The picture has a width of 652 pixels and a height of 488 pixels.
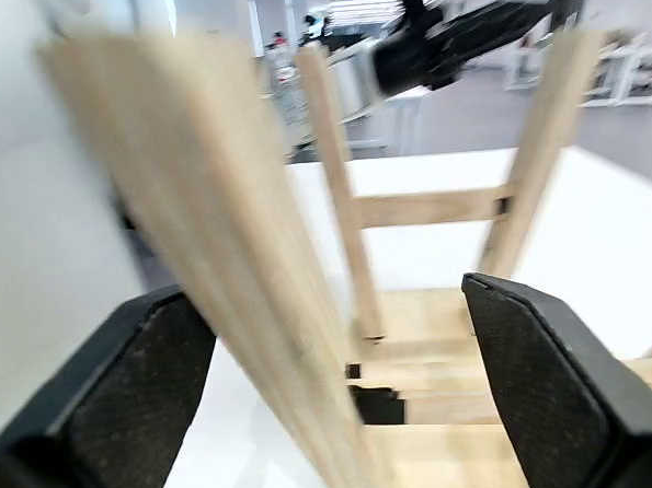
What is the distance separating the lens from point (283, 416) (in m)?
0.09

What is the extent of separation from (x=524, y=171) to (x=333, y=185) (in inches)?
5.19

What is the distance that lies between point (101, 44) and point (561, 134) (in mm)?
245

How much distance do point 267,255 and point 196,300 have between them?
0.70 inches

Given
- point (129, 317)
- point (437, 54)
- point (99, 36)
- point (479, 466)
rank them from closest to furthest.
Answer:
point (99, 36) → point (129, 317) → point (479, 466) → point (437, 54)

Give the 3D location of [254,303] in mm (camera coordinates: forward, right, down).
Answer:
(65, -14, 12)

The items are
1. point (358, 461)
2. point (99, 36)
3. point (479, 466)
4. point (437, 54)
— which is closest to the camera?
point (99, 36)

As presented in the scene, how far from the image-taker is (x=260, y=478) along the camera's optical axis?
0.22 m

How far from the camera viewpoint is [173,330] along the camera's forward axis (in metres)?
0.07

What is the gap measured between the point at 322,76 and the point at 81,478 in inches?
7.79

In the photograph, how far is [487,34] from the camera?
25.3 centimetres

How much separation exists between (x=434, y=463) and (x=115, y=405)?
212 millimetres

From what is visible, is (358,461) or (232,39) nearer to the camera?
(232,39)

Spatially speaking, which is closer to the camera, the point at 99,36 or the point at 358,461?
the point at 99,36

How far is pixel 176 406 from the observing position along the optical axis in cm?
7.3

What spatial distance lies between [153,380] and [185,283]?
0.069 feet

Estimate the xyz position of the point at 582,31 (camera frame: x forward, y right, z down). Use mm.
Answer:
(185, 143, -119)

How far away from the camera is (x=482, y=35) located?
0.25m

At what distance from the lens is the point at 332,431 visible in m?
0.10

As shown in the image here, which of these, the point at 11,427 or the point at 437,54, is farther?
the point at 437,54

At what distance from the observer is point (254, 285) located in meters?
0.06

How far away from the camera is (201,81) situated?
53 millimetres

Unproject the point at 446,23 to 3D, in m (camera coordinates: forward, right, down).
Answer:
(0.260, 0.092, -0.167)
